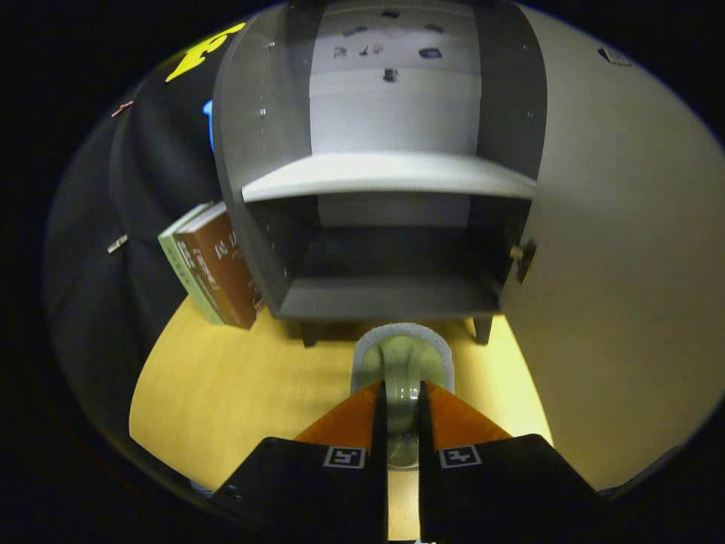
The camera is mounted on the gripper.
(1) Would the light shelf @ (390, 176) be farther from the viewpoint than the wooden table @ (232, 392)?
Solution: no
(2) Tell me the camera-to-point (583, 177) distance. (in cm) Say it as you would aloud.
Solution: thirteen centimetres
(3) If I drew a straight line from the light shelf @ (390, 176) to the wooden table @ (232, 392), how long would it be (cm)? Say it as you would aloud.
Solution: forty-seven centimetres
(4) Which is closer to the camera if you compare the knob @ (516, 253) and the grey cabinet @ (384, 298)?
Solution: the knob
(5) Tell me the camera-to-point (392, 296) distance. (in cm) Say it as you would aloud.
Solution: thirty-eight centimetres
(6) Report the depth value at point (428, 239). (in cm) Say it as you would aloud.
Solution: fifty-one centimetres
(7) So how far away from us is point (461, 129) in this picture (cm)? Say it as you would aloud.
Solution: thirty-nine centimetres
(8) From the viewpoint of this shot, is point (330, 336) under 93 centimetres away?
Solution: yes
